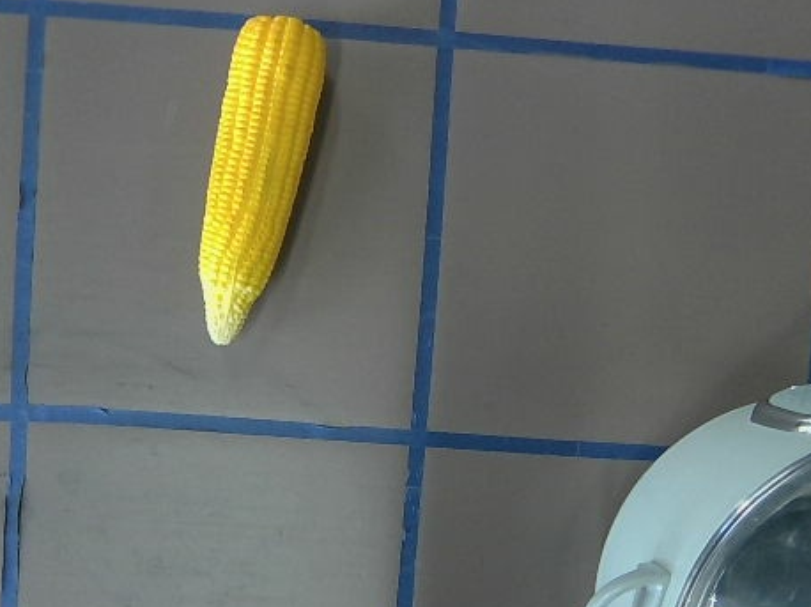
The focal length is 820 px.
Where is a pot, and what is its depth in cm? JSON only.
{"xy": [654, 535], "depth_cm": 41.1}
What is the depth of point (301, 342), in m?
0.492
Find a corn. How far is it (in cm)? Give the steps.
Pixel: (264, 163)
Edge pixels: (221, 343), (289, 16)
Apparent span = sqrt((289 - 221)^2 + (343 - 16)^2) = 334 px
Physical span: about 18.5 cm
Distance from the camera = focal length * physical span / apparent span = 820 * 18.5 / 334 = 45.4 cm
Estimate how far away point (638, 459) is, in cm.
50.0
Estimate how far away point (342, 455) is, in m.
0.496
